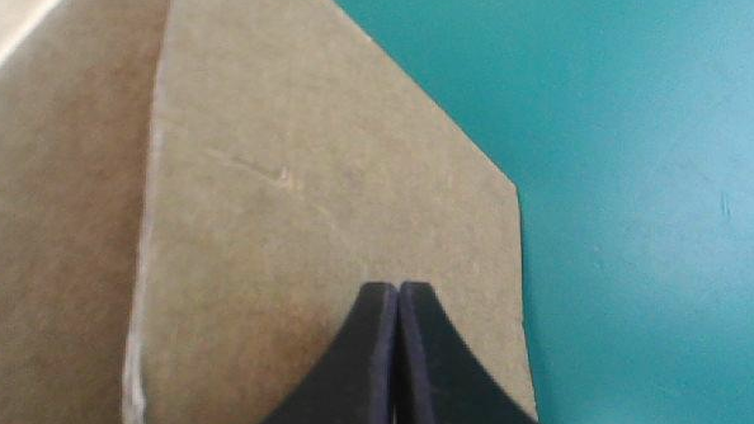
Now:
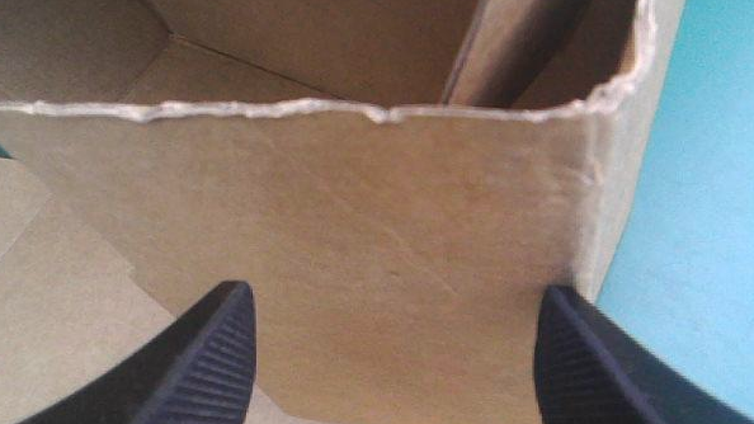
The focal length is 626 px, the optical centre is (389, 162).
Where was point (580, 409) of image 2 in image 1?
on the gripper
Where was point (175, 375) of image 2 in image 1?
on the gripper
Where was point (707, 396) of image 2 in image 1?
on the gripper
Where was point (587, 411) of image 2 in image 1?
on the gripper
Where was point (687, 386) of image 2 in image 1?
on the gripper
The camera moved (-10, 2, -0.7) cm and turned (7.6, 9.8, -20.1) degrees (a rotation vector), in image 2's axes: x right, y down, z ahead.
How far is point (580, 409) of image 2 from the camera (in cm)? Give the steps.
Match in image 1: it moves with the camera, so can't triangulate
Depth ≈ 9.8 cm
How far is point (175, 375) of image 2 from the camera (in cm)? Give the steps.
Match in image 1: it moves with the camera, so can't triangulate
Depth ≈ 8.4 cm
